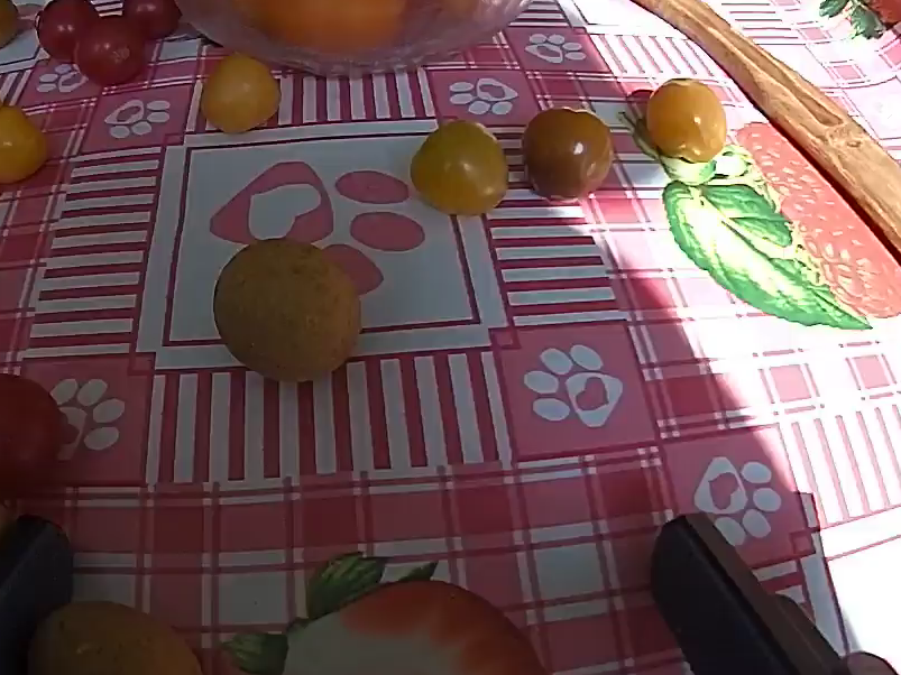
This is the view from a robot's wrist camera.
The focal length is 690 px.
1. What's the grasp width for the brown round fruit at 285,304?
2.6 cm
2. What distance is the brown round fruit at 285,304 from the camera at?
11.9 cm
